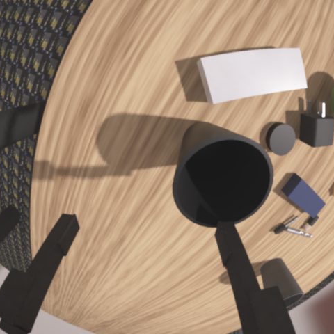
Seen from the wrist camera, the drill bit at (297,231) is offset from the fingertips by 27.4 cm right.
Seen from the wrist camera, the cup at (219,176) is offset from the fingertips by 7.3 cm right.
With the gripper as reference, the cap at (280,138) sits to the right.
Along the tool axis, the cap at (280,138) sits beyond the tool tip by 9.3 cm.
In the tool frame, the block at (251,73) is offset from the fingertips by 10.3 cm right, 11.8 cm up and 8.0 cm forward.
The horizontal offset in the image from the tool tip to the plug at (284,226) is 22.8 cm right.
